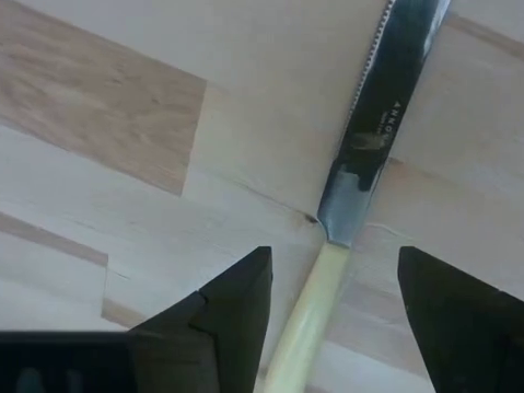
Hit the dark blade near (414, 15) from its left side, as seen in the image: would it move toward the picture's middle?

No

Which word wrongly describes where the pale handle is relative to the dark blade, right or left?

Right

